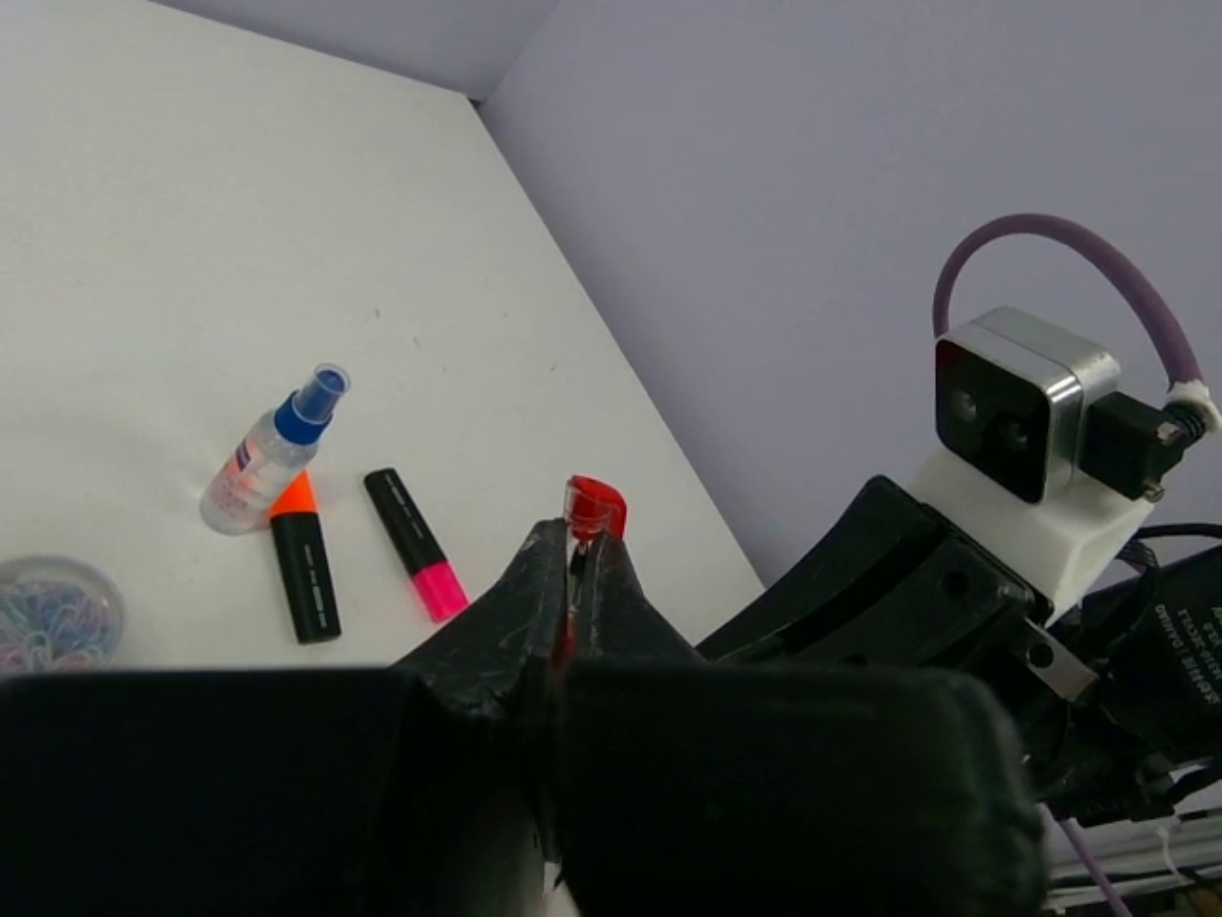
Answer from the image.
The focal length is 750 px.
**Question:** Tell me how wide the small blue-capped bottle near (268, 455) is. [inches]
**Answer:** It measures about 1.2 in.

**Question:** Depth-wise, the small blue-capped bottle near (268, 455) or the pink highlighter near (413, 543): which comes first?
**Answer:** Should be the small blue-capped bottle.

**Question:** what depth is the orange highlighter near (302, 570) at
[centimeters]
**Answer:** Estimated at 40.7 cm.

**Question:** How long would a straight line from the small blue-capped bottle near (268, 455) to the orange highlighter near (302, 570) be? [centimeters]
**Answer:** That's roughly 8.0 cm.

